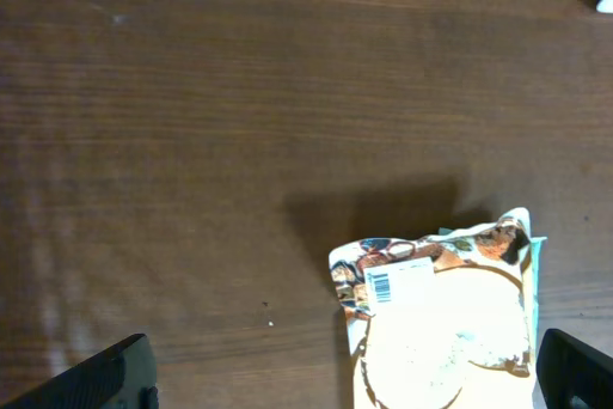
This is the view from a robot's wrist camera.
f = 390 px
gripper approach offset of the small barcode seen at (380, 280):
15.9 centimetres
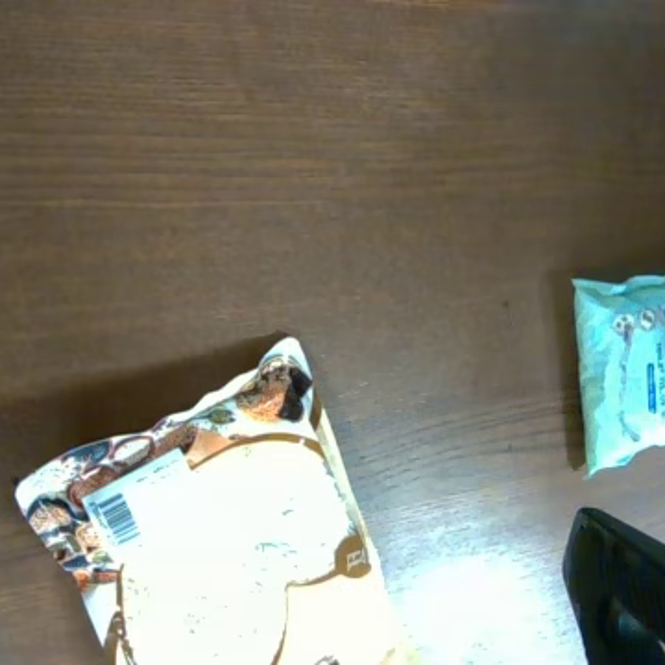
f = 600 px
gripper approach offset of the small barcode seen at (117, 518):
13.7 centimetres
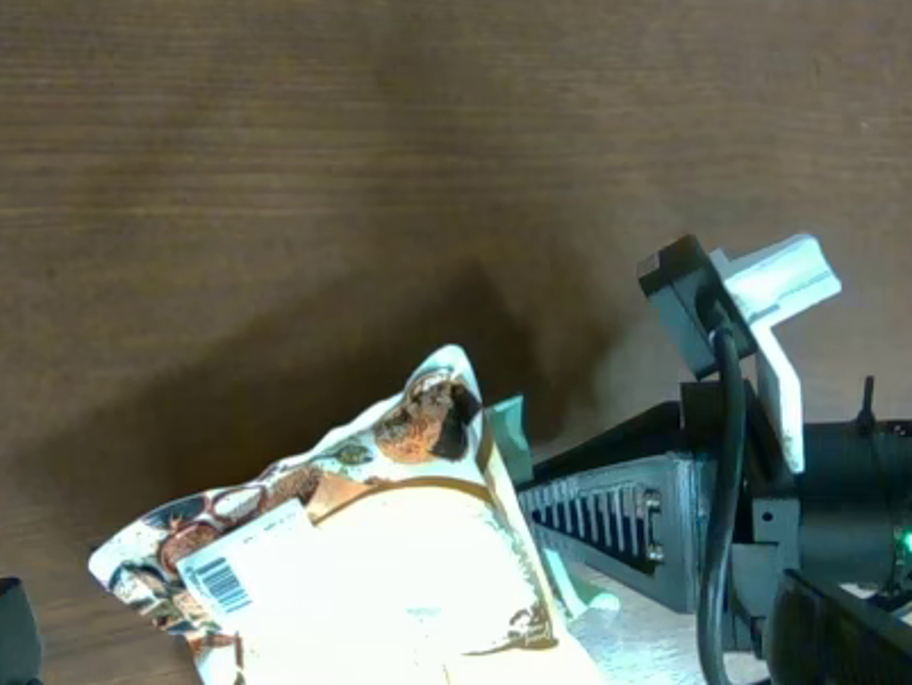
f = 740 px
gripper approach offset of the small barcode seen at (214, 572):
12.4 centimetres
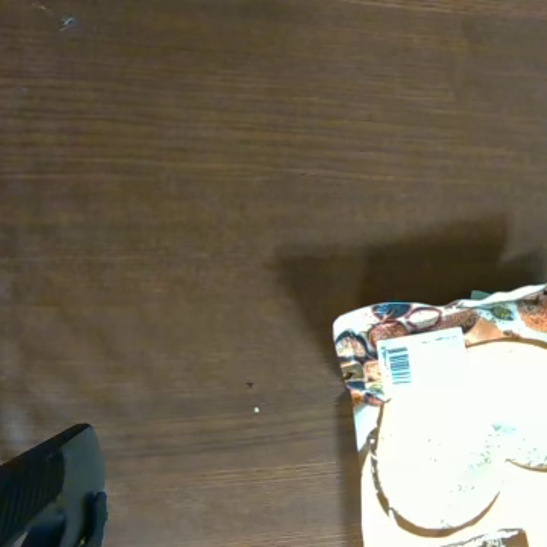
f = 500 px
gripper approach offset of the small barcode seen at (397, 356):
16.0 centimetres
